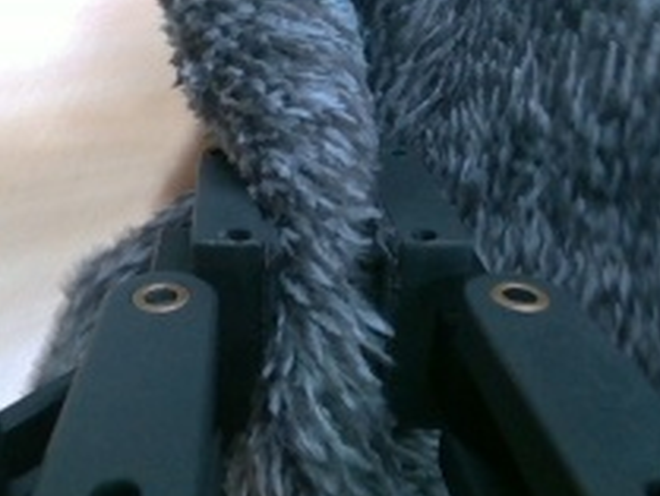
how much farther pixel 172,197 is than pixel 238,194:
5.4 in
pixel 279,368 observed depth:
3.4 in
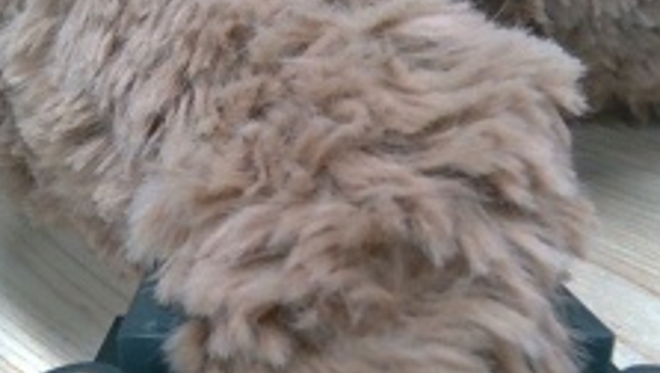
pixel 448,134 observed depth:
2.9 in
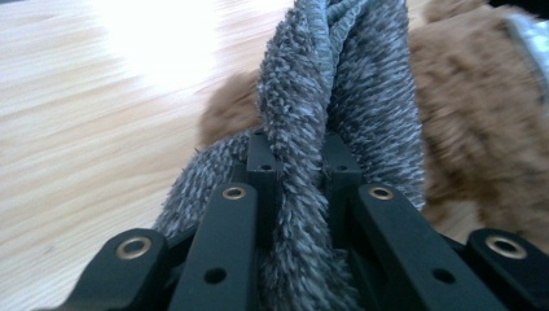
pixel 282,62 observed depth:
4.0 in
